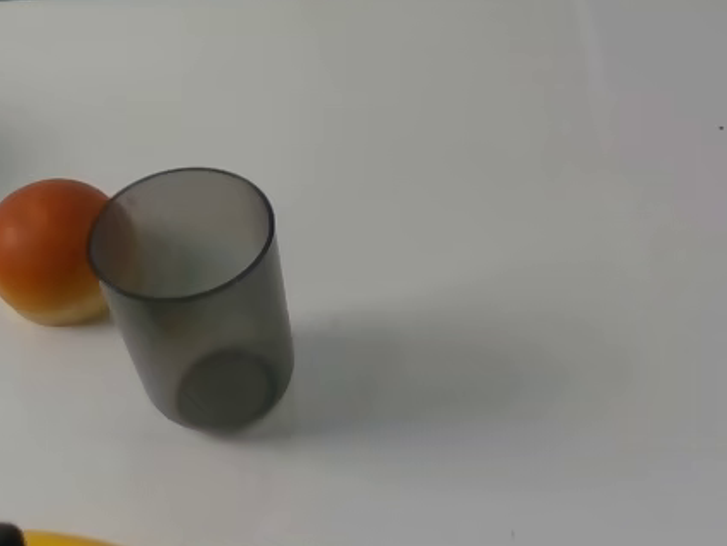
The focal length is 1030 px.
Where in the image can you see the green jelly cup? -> not in the image
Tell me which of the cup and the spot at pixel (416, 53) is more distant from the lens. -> spot at pixel (416, 53)
